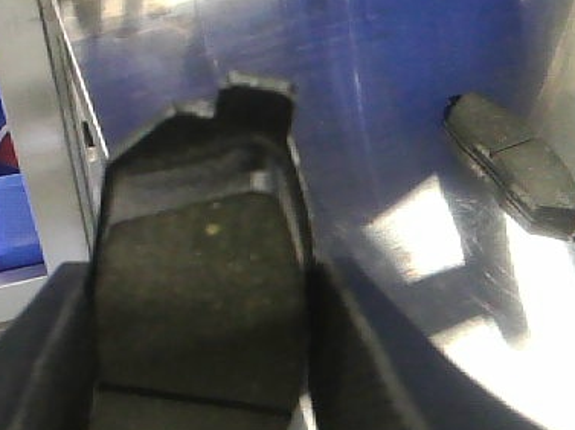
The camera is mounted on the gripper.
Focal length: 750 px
Which is at less depth: the spot at column 133, row 238 or the shiny steel table seen at column 348, row 19? Answer: The spot at column 133, row 238.
what is distance of the spot at column 534, row 276 to the camera
(Unit: millimetres) Answer: 398 millimeters.
In this picture, how far from the camera is the spot at column 501, row 237? (Unit: millimetres) Answer: 414 millimeters.
What's the camera depth reading for the spot at column 199, row 86? (Unit: millimetres) Answer: 485 millimeters.
The spot at column 558, row 148 closer than the spot at column 99, row 412? (Y/N) Answer: N.
How far is the spot at column 206, row 365 from where the picture was taken? (Unit: millimetres) Answer: 114 millimeters.
How far is the shiny steel table seen at column 348, row 19 away from the spot at column 534, row 276? (Unit: millimetres) Answer: 237 millimeters.
What is the Euclidean distance between the spot at column 199, row 86 and the spot at column 501, row 237? (Unit: millimetres) Answer: 205 millimeters.
